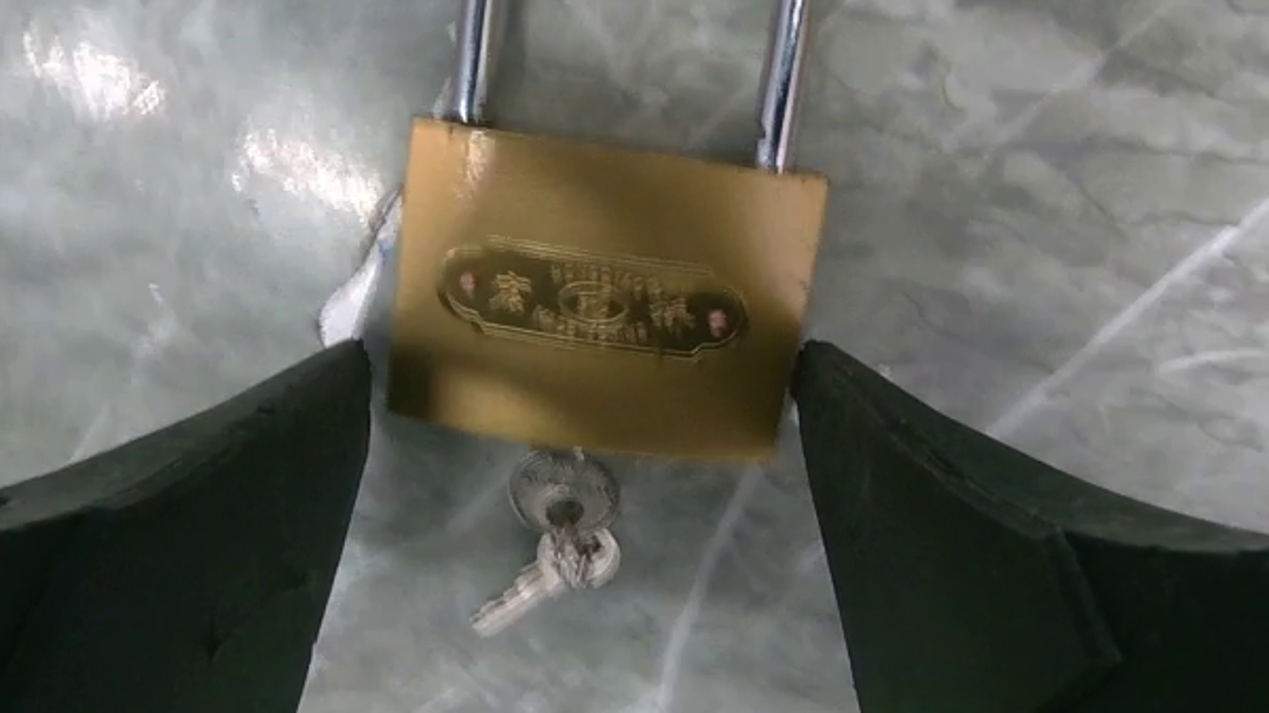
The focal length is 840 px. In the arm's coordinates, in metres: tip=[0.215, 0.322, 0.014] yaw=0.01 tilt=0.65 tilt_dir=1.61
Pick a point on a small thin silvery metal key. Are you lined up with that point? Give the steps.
Small thin silvery metal key: at (569, 563)
Going straight down, the gripper lands at: (582, 356)
Offset right in the picture ≈ -0.003 m
Offset up in the picture ≈ -0.044 m
Picture right, in the arm's axes = (cos(yaw), sin(yaw)) = (cos(0.01), sin(0.01)) = (1.000, 0.010)
Picture up, in the arm's axes = (-sin(yaw), cos(yaw)) = (-0.010, 1.000)
Move = offset right × picture right + offset up × picture up = -0.003 × (1.000, 0.010) + (-0.044) × (-0.010, 1.000) = (-0.003, -0.044) m
New position = tip + move = (0.215, 0.322) + (-0.003, -0.044) = (0.212, 0.278) m
Length of the move = √((-0.003)² + (-0.044)²) = 0.044 m
Lined up (within 0.02 m)? 0.044 ≥ 0.02, so no
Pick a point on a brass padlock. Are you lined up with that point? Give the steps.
Brass padlock: at (603, 299)
Going straight down, the gripper lands at: (582, 356)
Offset right in the picture ≈ 0.004 m
Offset up in the picture ≈ 0.014 m
Picture right, in the arm's axes = (cos(yaw), sin(yaw)) = (cos(0.01), sin(0.01)) = (1.000, 0.010)
Picture up, in the arm's axes = (-sin(yaw), cos(yaw)) = (-0.010, 1.000)
Move = offset right × picture right + offset up × picture up = 0.004 × (1.000, 0.010) + 0.014 × (-0.010, 1.000) = (0.004, 0.014) m
New position = tip + move = (0.215, 0.322) + (0.004, 0.014) = (0.219, 0.336) m
Length of the move = √(0.004² + 0.014²) = 0.015 m
Lined up (within 0.02 m)? 0.015 < 0.02, so yes
